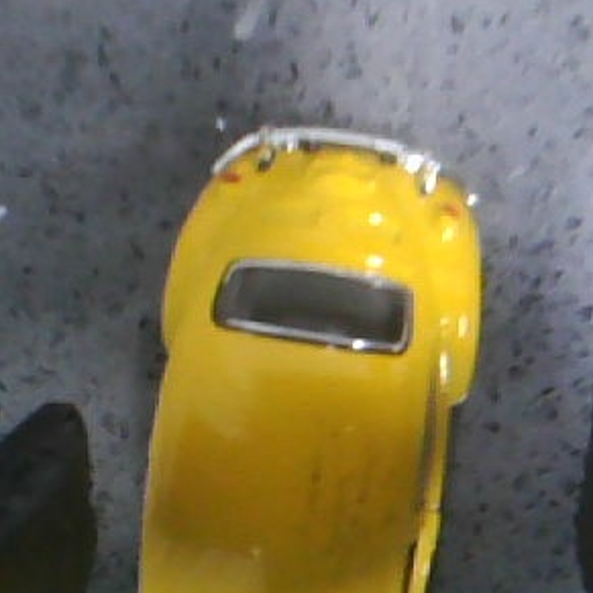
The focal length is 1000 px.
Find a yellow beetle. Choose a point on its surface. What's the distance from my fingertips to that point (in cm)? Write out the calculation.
Where the fingertips would meet: at (324, 520), depth ≈ 11.6 cm
Yellow beetle: at (322, 276), depth ≈ 12.7 cm
Ahead = object depth − fingertip depth = 12.7 − 11.6 = 1.1 cm
Right of the fingertips ≈ 0.0 cm
Down from the fingertips ≈ -2.8 cm
Distance = √(ahead² + right² + down²) = √(1.1² + 0.0² + (-2.8)²) = 3.0 cm
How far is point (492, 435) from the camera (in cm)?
15.8
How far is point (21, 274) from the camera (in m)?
0.16
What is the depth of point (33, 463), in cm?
9.6
